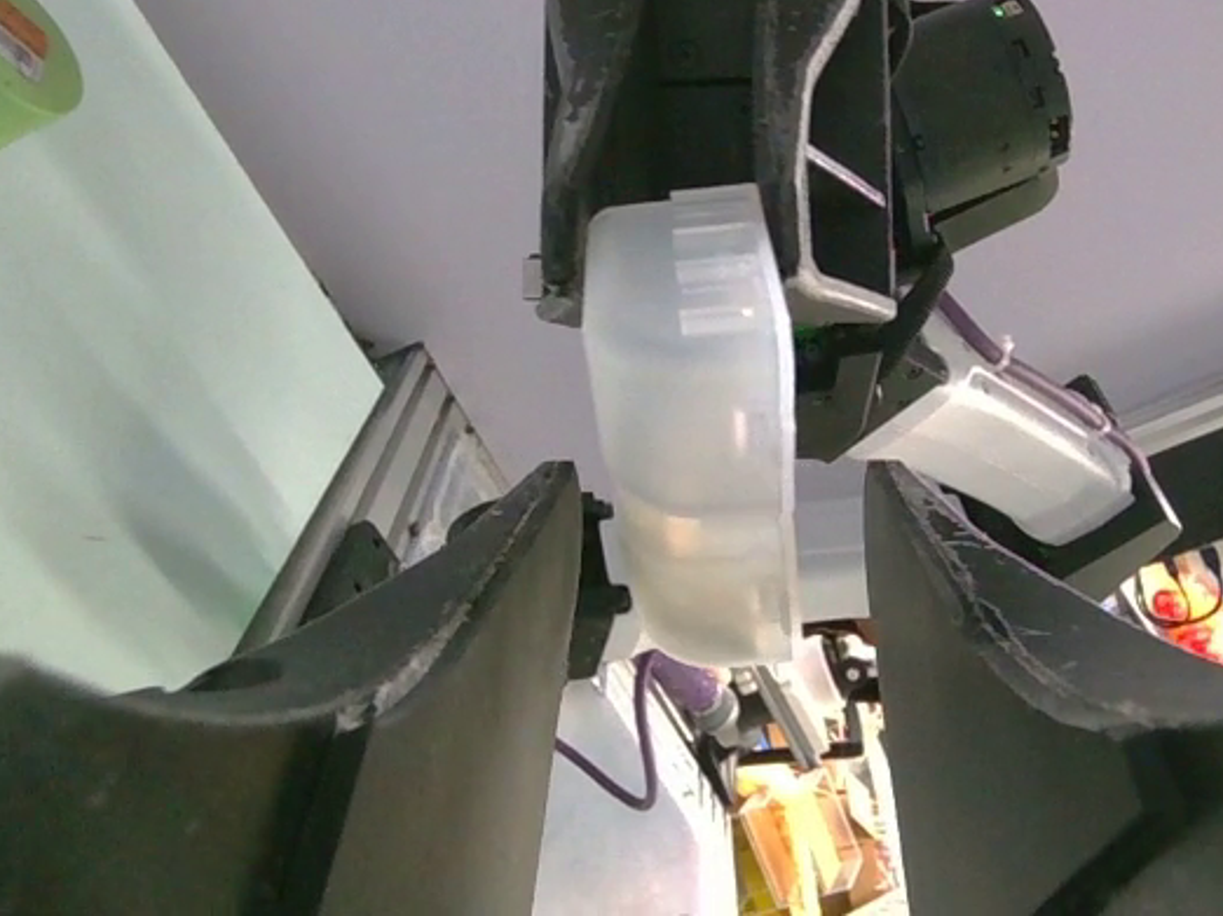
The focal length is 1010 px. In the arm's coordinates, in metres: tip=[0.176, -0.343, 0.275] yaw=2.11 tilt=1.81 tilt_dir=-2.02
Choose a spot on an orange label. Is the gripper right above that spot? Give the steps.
Orange label: pixel (8, 15)
Going straight down, the gripper lands: left of the image
Offset right in the image ≈ -0.165 m (measured in the arm's xy plane; from this camera angle, the point appears right of the landing spot)
Offset up in the image ≈ 0.173 m
Image right, in the arm's axes = (cos(yaw), sin(yaw)) = (cos(2.11), sin(2.11)) = (-0.513, 0.858)
Image up, in the arm's axes = (-sin(yaw), cos(yaw)) = (-0.858, -0.513)
Move = offset right × image right + offset up × image up = -0.165 × (-0.513, 0.858) + 0.173 × (-0.858, -0.513) = (-0.064, -0.230) m
Target = tip + move = (0.176, -0.343) + (-0.064, -0.230) = (0.112, -0.573) m
Length of the move = √((-0.064)² + (-0.230)²) = 0.239 m
Lined up (within 0.02 m)? 0.239 ≥ 0.02, so no
